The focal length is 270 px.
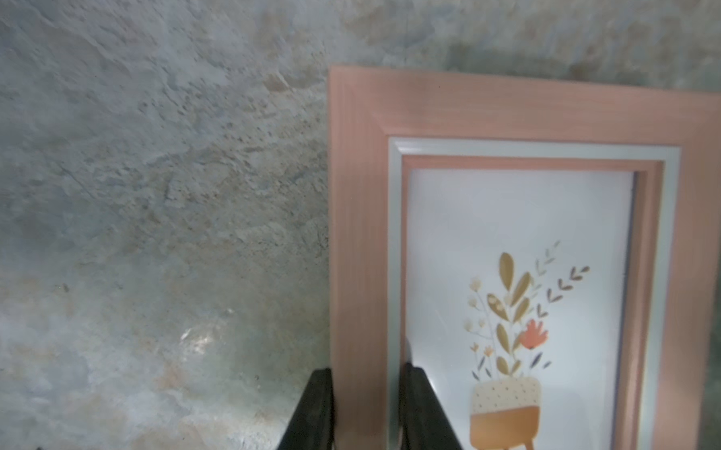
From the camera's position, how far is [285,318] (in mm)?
106

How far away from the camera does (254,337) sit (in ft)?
0.348

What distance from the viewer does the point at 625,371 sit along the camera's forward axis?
4.26 inches

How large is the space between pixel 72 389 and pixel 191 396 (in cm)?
4.2

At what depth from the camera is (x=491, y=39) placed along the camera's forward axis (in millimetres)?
106

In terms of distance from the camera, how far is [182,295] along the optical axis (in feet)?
0.337

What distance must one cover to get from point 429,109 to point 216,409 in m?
0.130

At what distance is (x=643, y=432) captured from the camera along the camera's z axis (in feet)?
0.354

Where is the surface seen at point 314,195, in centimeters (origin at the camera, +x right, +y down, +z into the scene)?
(-1.8, -1.1, 10.4)

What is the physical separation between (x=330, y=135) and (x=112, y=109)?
0.081 m

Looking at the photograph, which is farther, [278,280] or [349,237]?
[278,280]

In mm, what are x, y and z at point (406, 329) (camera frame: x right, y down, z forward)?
(18, 37, 102)

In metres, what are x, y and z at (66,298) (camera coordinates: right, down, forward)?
(-0.106, 0.025, 0.100)

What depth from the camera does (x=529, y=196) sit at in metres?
0.099

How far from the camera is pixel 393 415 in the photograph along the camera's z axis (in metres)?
0.085

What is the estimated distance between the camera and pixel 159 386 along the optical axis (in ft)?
0.341

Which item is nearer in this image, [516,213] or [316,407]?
[316,407]

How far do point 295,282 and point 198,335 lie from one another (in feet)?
0.134

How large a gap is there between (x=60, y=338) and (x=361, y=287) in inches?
4.42

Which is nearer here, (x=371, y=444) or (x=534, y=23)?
(x=371, y=444)

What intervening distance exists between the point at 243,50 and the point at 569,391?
17.8cm
